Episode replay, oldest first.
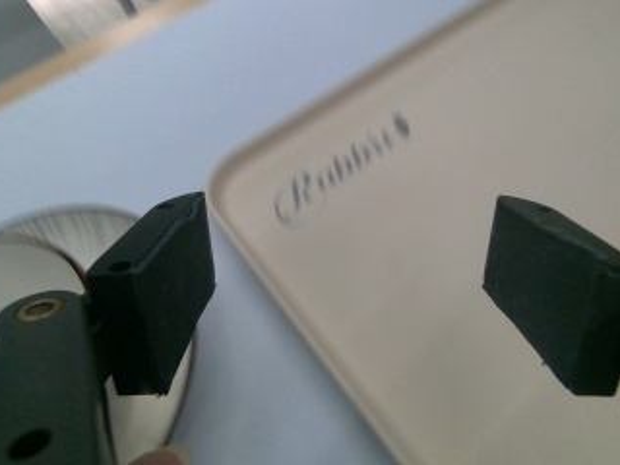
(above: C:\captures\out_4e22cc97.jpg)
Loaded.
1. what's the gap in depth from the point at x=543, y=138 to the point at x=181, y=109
Depth difference is 0.089 meters.
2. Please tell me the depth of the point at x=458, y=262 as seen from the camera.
Its depth is about 0.199 meters.
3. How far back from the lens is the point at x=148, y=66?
0.367 meters or so.
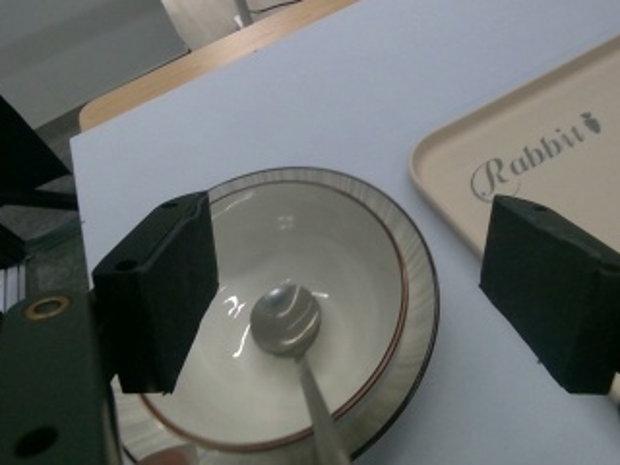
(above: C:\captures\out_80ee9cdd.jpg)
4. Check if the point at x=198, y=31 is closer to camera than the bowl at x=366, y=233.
nope
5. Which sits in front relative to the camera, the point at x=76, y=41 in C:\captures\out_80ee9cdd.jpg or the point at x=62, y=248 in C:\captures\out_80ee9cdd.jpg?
The nearer one is the point at x=62, y=248 in C:\captures\out_80ee9cdd.jpg.
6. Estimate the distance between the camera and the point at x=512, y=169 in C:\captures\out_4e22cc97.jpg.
It's roughly 0.224 meters from the lens.
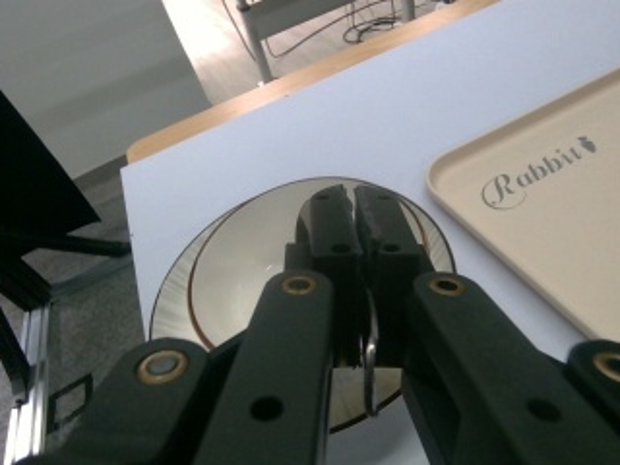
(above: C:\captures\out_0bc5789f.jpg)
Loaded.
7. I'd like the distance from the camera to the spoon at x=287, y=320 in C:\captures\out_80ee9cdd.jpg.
It's roughly 0.210 meters from the lens.
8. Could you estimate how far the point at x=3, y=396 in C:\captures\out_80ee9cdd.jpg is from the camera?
0.055 meters.
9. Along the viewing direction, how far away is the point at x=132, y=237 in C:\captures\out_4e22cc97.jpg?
Its depth is about 0.085 meters.
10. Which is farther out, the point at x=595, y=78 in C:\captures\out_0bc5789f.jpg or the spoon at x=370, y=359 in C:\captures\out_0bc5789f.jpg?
the point at x=595, y=78 in C:\captures\out_0bc5789f.jpg
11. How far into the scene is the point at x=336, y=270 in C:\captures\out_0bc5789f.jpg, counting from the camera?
I'd estimate 0.088 meters.
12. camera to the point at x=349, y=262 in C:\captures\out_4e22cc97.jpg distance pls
Looks like 0.211 meters.
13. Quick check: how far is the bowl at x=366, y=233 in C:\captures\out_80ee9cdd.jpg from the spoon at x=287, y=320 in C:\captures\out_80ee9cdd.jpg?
0.062 meters
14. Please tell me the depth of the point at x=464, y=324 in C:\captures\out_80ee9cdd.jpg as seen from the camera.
0.216 meters from the camera.
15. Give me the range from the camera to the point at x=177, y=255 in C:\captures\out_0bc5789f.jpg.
0.339 meters or so.
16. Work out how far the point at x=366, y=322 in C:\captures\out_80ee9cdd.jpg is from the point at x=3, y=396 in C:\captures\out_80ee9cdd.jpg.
The distance is about 0.155 meters.
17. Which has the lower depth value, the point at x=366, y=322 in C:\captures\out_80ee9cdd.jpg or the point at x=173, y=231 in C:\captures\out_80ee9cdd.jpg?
Pretty sure it's the point at x=173, y=231 in C:\captures\out_80ee9cdd.jpg.
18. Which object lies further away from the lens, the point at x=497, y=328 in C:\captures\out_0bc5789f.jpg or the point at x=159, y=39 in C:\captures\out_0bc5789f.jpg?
That would be the point at x=159, y=39 in C:\captures\out_0bc5789f.jpg.
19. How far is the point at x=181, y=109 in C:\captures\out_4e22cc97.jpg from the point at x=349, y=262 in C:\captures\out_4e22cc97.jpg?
Around 0.193 meters, point to point.
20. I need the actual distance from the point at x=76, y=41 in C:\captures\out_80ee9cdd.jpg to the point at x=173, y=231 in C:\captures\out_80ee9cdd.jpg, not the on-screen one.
About 1.807 meters, straight-line.
